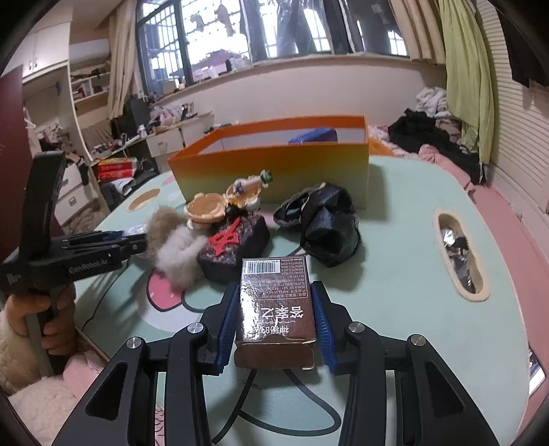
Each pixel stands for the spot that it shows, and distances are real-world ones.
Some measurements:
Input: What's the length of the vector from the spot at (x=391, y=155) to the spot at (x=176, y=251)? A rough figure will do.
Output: Roughly 13 in in a straight line.
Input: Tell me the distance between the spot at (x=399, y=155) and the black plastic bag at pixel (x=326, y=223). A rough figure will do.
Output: Looks like 26 in.
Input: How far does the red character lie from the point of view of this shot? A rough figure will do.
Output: The red character sits about 6 in away.
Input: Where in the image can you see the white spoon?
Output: I can't spot any white spoon.
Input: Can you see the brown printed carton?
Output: Yes.
